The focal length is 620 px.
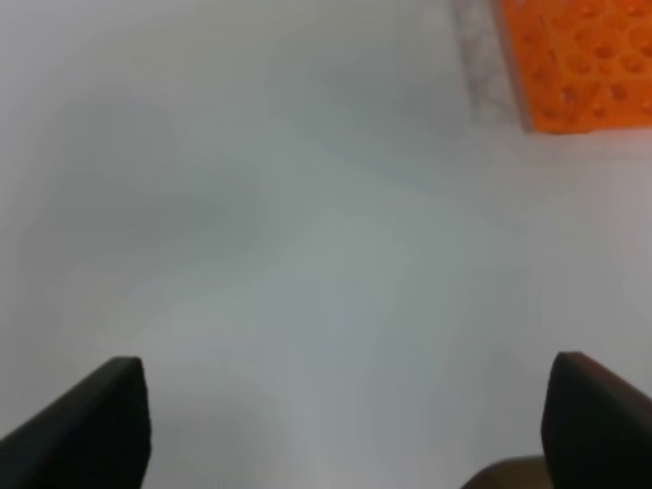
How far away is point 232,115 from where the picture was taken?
0.419 meters

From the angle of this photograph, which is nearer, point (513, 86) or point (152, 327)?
point (152, 327)

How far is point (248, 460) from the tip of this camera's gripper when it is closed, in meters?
0.207

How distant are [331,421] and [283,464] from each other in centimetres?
3.2

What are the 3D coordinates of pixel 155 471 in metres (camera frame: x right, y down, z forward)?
(-0.086, 0.109, 0.304)

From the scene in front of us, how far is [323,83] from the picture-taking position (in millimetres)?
439

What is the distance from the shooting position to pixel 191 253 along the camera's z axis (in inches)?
14.38

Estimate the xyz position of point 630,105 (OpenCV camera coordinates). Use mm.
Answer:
(200, -96, 418)

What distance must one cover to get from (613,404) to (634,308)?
0.304 meters

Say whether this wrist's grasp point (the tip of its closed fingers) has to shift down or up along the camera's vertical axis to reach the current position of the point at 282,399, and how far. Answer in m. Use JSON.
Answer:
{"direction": "down", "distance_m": 0.050}

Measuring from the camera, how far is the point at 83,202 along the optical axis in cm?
37.8

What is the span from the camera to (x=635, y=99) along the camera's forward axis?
415mm

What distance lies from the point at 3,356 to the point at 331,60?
0.939ft

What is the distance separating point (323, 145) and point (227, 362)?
0.524 feet

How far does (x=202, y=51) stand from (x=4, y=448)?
398mm

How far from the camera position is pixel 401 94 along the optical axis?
0.438 meters

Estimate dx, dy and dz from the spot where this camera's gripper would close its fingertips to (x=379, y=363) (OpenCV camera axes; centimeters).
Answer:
(2.3, 3.4, 21.7)

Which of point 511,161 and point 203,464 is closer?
point 203,464

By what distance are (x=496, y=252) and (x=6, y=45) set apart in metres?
0.364

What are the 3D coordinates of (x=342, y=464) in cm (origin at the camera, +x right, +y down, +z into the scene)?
(0.6, 10.9, 31.4)

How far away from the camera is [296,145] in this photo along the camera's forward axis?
41.0cm

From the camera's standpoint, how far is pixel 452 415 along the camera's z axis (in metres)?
0.330

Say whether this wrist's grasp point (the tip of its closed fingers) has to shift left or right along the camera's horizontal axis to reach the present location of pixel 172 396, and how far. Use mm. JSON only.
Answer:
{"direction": "left", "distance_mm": 86}

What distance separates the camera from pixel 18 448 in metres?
0.088
